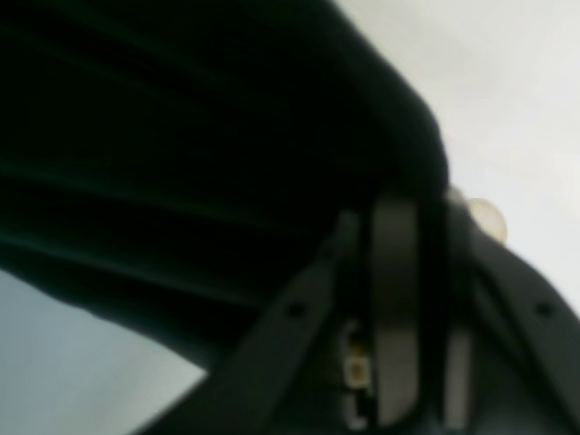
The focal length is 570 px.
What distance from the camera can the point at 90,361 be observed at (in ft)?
1.560

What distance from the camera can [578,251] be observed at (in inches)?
23.64

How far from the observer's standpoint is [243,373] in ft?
0.246

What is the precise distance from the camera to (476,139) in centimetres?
66.4
